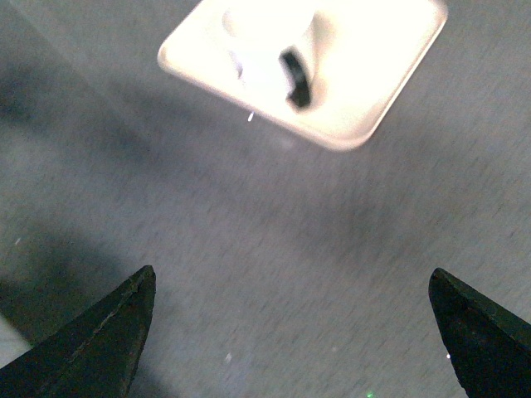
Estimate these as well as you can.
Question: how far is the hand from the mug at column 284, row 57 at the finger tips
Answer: The distance from the fingertips to the mug at column 284, row 57 is 0.26 meters.

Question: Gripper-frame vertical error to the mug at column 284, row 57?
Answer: In the tool frame, the vertical correction needed to align with the mug at column 284, row 57 is 0.03 meters up.

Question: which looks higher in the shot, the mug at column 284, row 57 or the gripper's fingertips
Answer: The mug at column 284, row 57 is higher in the shot.

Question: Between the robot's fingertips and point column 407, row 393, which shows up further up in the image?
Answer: In the image, the robot's fingertips appear further up.

